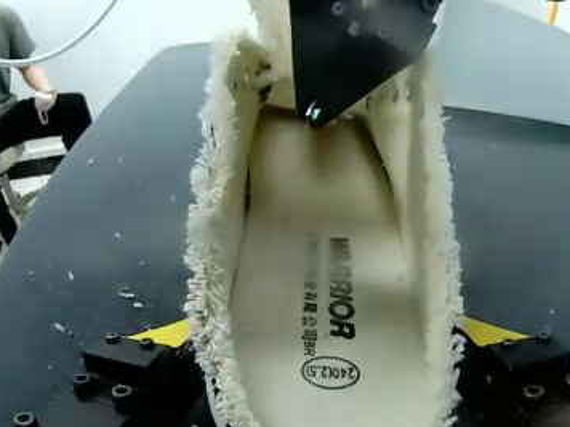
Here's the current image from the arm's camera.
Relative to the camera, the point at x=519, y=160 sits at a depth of 26 cm.
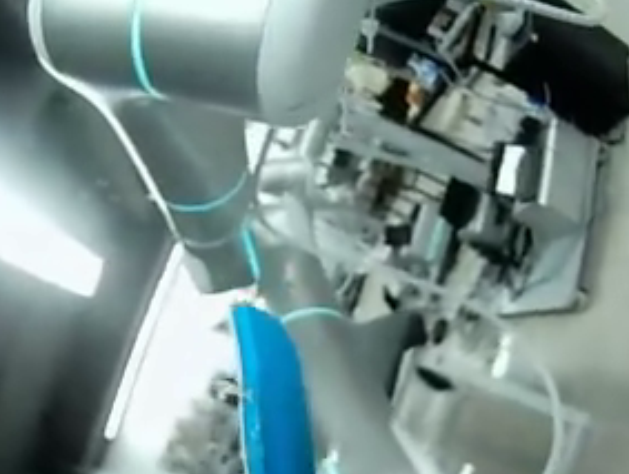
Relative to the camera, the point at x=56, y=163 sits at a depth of 335 cm.
